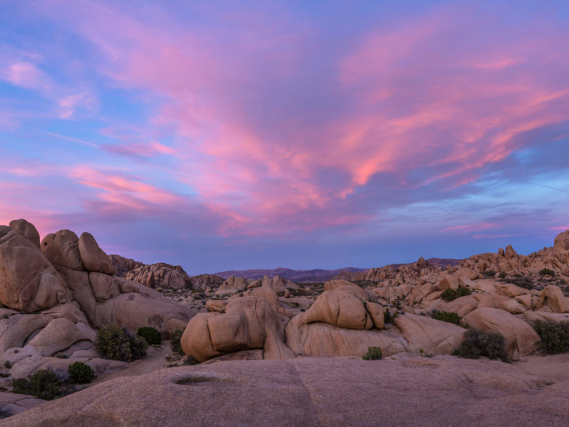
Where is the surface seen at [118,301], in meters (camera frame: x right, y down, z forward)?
(-19.58, 10.37, 37.59)

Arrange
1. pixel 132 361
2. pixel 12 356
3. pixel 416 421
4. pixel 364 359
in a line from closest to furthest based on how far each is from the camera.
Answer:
pixel 416 421 < pixel 364 359 < pixel 12 356 < pixel 132 361

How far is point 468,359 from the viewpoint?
17359 mm

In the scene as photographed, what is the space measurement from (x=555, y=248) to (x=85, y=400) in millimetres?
99904

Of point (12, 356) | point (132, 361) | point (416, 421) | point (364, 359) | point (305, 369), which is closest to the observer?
point (416, 421)

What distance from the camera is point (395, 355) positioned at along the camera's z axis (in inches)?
771

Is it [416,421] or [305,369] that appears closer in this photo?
[416,421]

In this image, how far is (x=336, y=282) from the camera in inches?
1845

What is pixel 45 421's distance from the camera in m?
8.06

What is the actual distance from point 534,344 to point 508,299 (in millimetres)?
10704

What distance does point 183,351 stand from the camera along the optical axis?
28266mm

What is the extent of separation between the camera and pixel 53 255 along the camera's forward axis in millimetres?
37094

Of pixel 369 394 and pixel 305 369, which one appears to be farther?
pixel 305 369

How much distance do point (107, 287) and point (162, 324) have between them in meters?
8.23

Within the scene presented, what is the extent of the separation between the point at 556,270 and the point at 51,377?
284 feet

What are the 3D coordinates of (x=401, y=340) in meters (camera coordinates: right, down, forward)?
(9.56, 10.34, 26.05)

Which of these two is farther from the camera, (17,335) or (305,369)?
(17,335)

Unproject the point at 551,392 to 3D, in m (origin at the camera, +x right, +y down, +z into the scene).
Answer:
(9.14, 6.13, 10.92)

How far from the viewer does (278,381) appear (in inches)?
453

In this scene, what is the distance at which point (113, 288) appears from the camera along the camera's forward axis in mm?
38750

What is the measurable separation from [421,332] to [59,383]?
2644 cm

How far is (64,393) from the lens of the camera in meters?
19.3

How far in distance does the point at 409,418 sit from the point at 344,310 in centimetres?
1767
